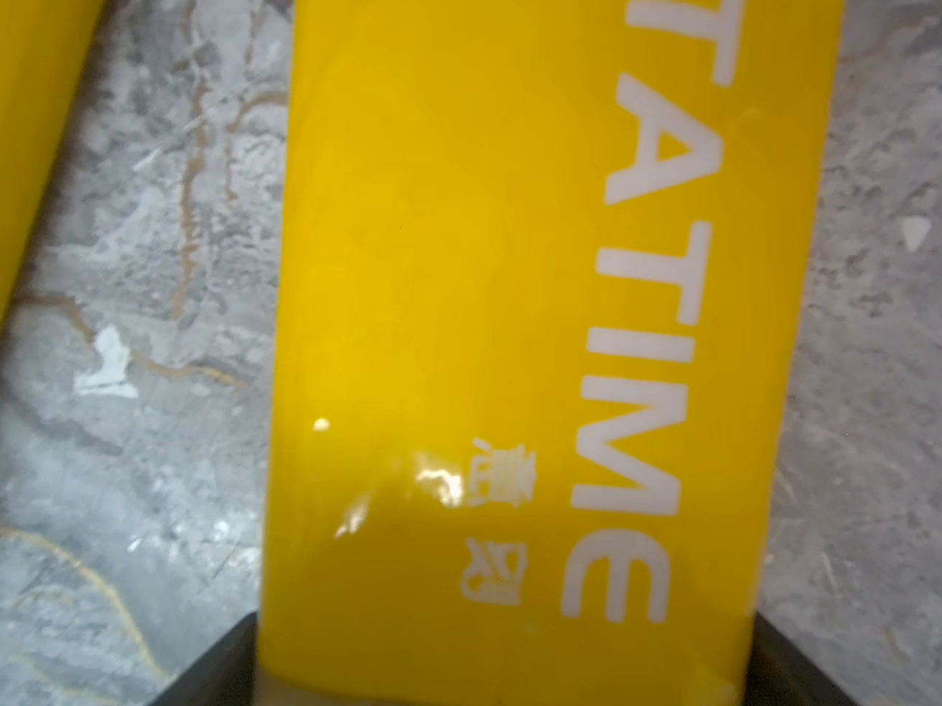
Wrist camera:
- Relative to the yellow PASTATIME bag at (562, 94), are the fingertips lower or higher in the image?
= lower
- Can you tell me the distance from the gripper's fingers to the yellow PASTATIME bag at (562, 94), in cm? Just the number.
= 9.0
